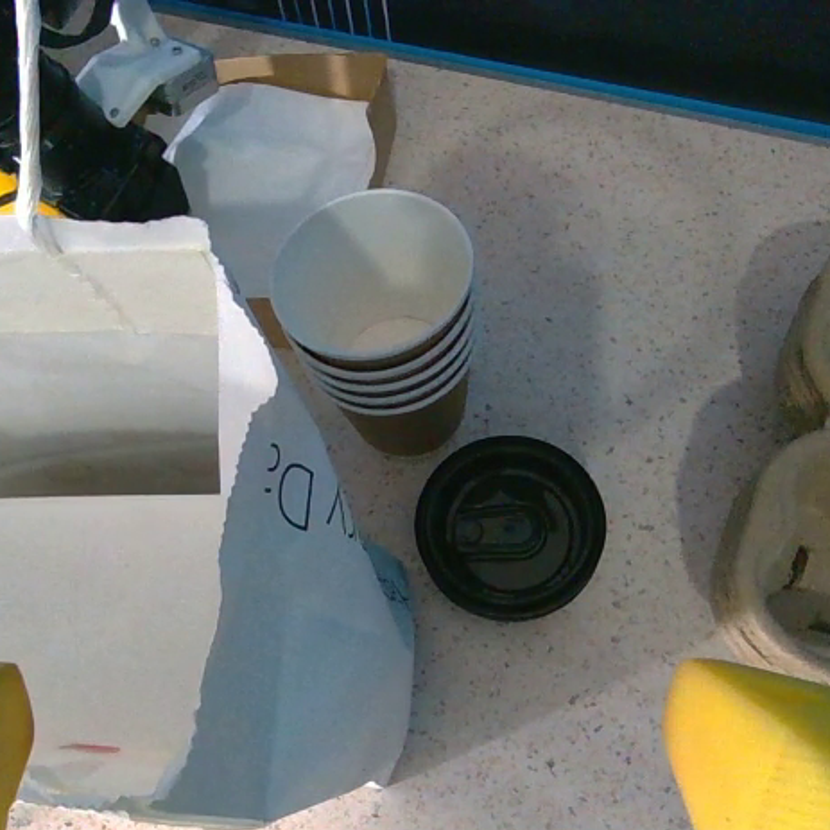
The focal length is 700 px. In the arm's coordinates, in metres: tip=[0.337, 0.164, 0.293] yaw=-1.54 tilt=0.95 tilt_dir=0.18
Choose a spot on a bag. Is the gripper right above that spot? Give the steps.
Bag: at (47, 456)
Spot straight below the gripper: (460, 770)
Offset right in the image ≈ -0.177 m
Offset up in the image ≈ 0.134 m
Image right, in the arm's axes = (cos(yaw), sin(yaw)) = (cos(-1.54), sin(-1.54)) = (0.031, -1.000)
Image up, in the arm's axes = (-sin(yaw), cos(yaw)) = (1.000, 0.031)
Move = offset right × image right + offset up × image up = -0.177 × (0.031, -1.000) + 0.134 × (1.000, 0.031) = (0.129, 0.181) m
Goal = tip + move = (0.337, 0.164) + (0.129, 0.181) = (0.466, 0.345) m
Length of the move = √(0.129² + 0.181²) = 0.222 m
Lined up (within 0.02 m)? 0.222 ≥ 0.02, so no
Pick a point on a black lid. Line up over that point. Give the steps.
Black lid: at (508, 515)
Spot straight below the gripper: (460, 770)
Offset right in the image ≈ 0.035 m
Offset up in the image ≈ 0.116 m
Image right, in the arm's axes = (cos(yaw), sin(yaw)) = (cos(-1.54), sin(-1.54)) = (0.031, -1.000)
Image up, in the arm's axes = (-sin(yaw), cos(yaw)) = (1.000, 0.031)
Move = offset right × image right + offset up × image up = 0.035 × (0.031, -1.000) + 0.116 × (1.000, 0.031) = (0.117, -0.031) m
Goal = tip + move = (0.337, 0.164) + (0.117, -0.031) = (0.454, 0.133) m
Length of the move = √(0.117² + (-0.031)²) = 0.121 m
Already lined up (within 0.02 m)? 0.121 ≥ 0.02, so no
